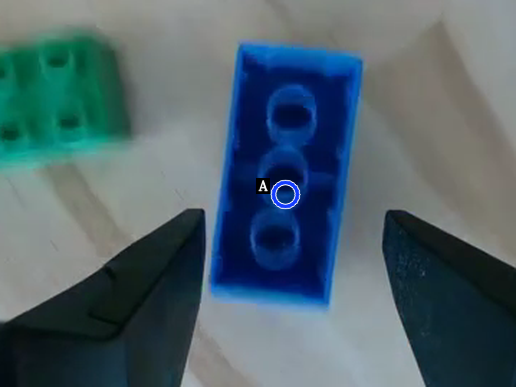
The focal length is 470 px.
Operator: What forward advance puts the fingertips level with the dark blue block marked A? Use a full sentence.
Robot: The gripper's remaining advance to be level with the dark blue block marked A is 0.9 centimeters.
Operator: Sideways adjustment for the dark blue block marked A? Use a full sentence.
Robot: The lateral move that lines the hand up with the dark blue block marked A is 0.4 centimeters left.
